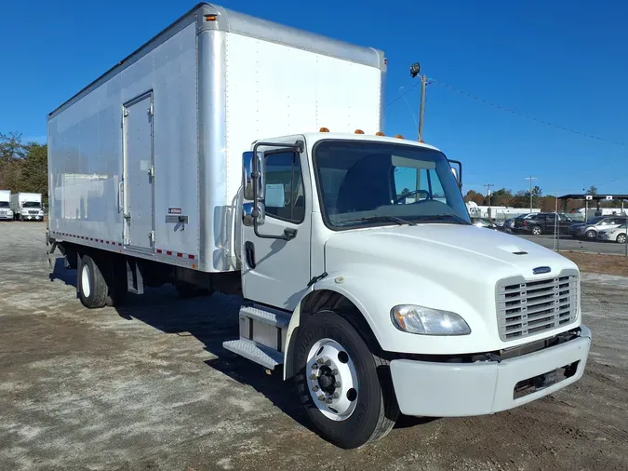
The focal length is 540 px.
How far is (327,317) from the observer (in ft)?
13.3

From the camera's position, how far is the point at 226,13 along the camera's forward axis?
17.9 feet

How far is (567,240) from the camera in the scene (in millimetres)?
31703

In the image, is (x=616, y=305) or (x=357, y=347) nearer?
(x=357, y=347)

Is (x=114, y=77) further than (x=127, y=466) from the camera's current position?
Yes

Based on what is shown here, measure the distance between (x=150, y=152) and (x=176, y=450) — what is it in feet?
12.6

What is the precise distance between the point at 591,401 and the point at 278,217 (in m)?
3.41

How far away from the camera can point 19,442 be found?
13.9 ft

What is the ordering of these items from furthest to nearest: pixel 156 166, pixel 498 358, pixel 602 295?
pixel 602 295 → pixel 156 166 → pixel 498 358

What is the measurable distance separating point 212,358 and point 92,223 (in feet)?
12.1

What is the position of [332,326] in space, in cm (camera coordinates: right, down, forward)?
(14, 67, 398)

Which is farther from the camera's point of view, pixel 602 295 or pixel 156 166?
pixel 602 295

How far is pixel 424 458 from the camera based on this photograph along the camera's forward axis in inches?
154

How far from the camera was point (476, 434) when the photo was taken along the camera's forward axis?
14.2 ft

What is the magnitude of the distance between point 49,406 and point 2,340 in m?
3.10

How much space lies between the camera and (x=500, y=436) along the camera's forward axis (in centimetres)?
430

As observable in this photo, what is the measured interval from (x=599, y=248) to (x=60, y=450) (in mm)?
27545

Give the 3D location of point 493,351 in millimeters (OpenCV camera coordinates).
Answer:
(1172, 756, 3533)

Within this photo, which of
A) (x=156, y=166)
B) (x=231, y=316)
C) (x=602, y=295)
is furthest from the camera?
(x=602, y=295)

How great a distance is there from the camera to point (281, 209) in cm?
479

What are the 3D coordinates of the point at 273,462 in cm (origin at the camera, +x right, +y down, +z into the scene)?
(-29, 161, 386)

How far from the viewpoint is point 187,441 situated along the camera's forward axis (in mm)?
4211

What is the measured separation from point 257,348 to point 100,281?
547 centimetres
